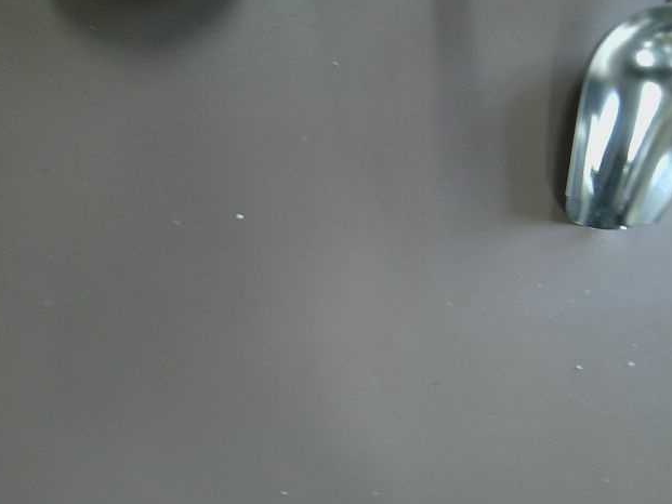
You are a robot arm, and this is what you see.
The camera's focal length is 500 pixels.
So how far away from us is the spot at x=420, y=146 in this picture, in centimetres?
About 35.7 centimetres.
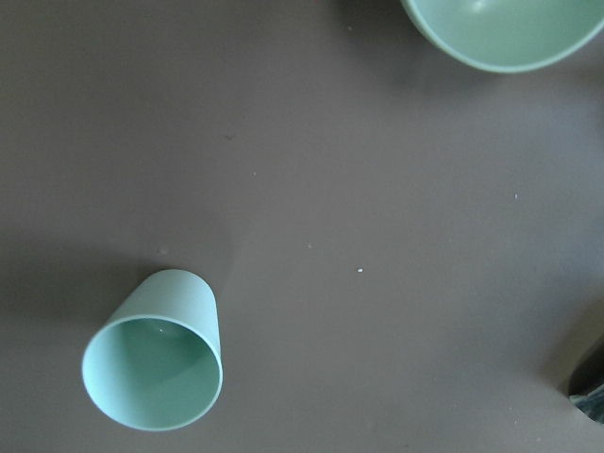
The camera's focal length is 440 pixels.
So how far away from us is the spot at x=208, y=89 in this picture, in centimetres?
About 27.4 centimetres.
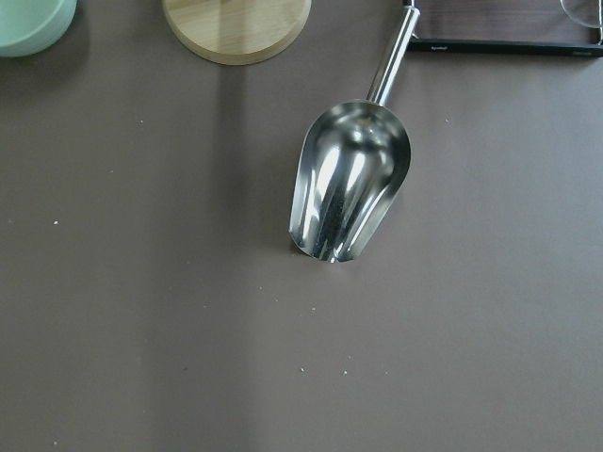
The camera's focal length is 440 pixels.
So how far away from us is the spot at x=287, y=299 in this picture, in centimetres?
About 40.9 centimetres.
